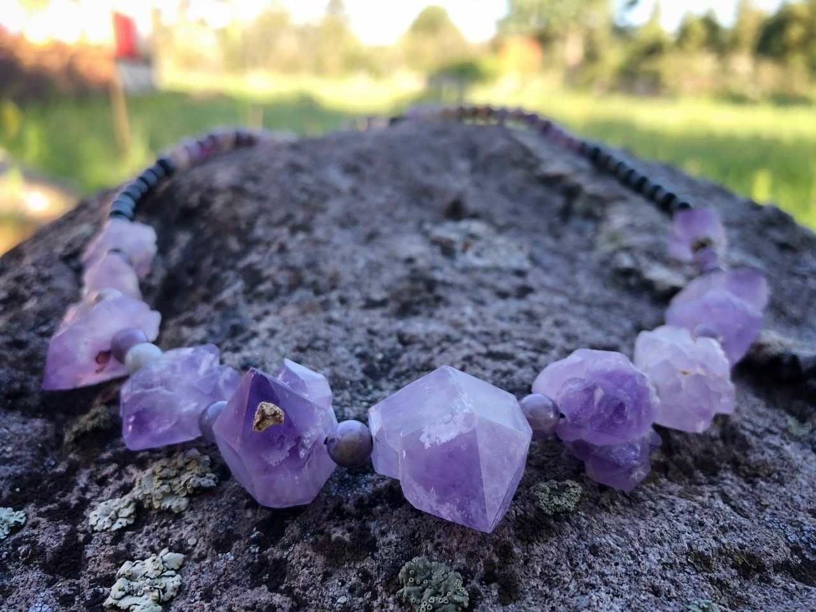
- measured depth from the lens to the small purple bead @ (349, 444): 14 centimeters
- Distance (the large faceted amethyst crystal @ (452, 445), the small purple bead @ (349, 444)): 2 centimeters
